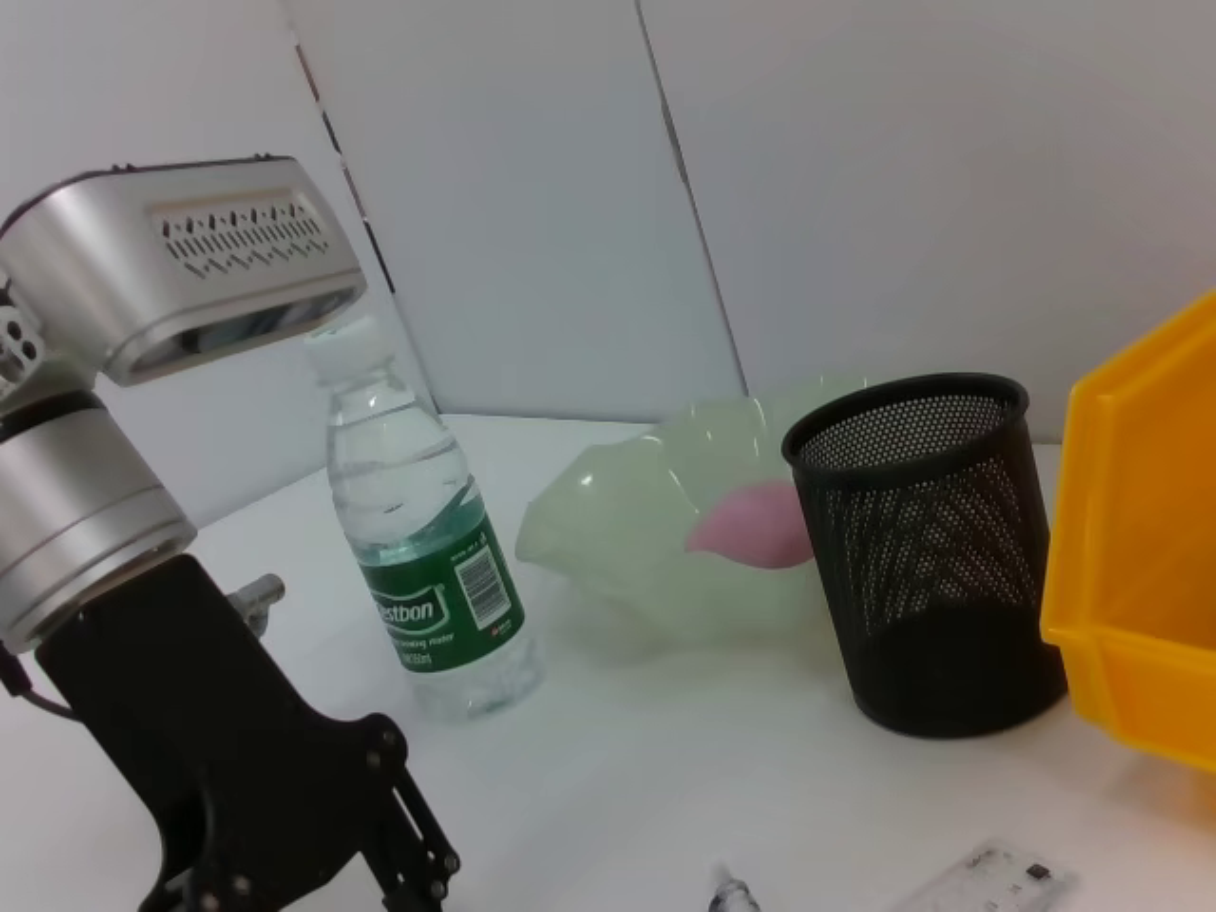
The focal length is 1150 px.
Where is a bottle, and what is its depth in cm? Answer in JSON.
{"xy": [407, 498], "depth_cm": 47.6}
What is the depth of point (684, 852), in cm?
37.8
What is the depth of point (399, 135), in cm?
90.8
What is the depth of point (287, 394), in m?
0.986
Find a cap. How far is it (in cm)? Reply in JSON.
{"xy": [348, 350], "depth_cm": 46.3}
